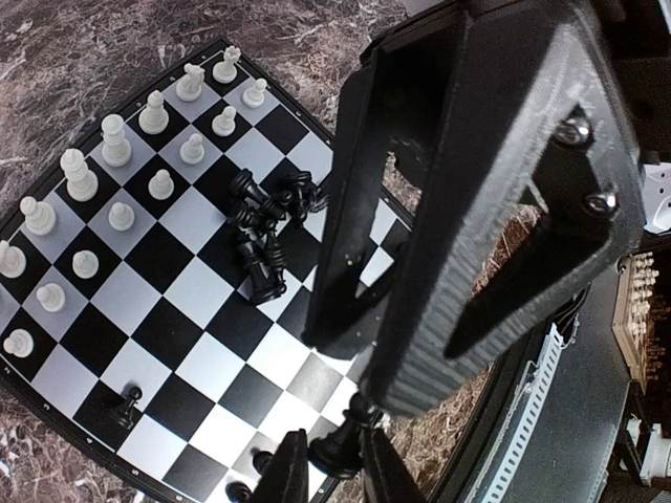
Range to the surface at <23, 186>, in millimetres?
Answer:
174 millimetres
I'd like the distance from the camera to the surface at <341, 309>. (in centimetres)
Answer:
9.3 centimetres
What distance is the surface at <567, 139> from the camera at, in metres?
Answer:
0.056 metres
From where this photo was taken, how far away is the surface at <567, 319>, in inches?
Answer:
16.7 inches
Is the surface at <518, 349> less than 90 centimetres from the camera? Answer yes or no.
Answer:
yes
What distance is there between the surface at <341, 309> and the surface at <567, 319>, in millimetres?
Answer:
480 millimetres
